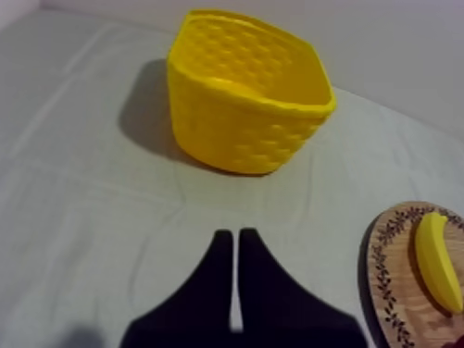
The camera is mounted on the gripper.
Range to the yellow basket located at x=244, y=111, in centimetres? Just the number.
34.5
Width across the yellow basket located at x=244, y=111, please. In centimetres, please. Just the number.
17.5
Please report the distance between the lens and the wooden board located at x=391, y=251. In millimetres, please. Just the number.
394
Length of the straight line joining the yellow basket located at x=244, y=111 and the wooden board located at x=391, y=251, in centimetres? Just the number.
24.1
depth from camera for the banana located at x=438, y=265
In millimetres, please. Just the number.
359
